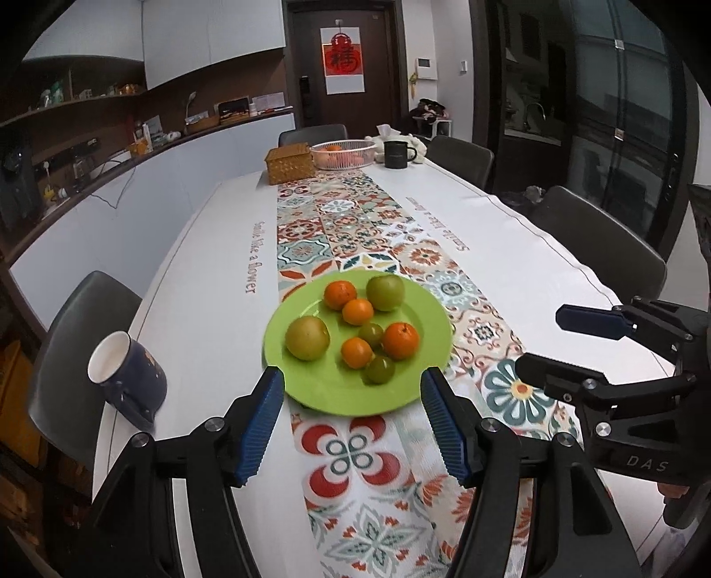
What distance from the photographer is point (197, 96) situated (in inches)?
54.48

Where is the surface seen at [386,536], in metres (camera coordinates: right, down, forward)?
(0.028, 0.194, 0.164)

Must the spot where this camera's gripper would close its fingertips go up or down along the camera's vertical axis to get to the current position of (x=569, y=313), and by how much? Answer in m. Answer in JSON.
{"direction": "up", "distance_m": 0.027}

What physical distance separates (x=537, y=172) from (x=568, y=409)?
8.121 feet

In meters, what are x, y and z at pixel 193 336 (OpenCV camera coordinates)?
(-0.232, 0.050, 0.350)

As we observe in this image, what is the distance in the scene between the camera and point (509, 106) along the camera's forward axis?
5.981 ft

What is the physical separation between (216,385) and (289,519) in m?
0.177

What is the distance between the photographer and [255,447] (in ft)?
0.259

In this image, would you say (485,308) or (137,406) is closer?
(137,406)

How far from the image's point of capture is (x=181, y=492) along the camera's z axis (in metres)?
0.187

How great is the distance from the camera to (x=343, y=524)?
6.88 inches

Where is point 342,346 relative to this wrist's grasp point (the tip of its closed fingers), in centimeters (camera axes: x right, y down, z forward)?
(-1.0, 1.1, 15.6)

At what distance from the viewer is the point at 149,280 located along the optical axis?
1082 mm

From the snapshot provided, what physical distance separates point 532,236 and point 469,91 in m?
1.713

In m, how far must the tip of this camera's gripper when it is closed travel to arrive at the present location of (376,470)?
0.143

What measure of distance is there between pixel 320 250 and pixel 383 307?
207mm

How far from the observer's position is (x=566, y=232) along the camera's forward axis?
459 millimetres

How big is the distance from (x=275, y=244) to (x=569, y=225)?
646 millimetres

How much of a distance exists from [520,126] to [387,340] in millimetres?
3013

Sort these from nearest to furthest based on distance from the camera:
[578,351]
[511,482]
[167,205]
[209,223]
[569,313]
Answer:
[511,482] → [569,313] → [578,351] → [209,223] → [167,205]

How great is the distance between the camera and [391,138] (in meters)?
0.919

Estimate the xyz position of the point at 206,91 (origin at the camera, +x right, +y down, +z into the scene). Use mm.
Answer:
(-1106, -1605, 1386)

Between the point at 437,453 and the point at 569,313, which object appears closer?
the point at 569,313

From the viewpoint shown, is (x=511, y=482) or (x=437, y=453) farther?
(x=437, y=453)

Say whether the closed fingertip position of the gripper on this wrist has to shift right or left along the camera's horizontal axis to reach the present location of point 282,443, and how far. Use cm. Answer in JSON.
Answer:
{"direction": "left", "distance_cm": 6.8}

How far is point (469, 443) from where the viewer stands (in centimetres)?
6.9

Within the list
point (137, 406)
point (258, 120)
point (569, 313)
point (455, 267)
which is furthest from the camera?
point (258, 120)
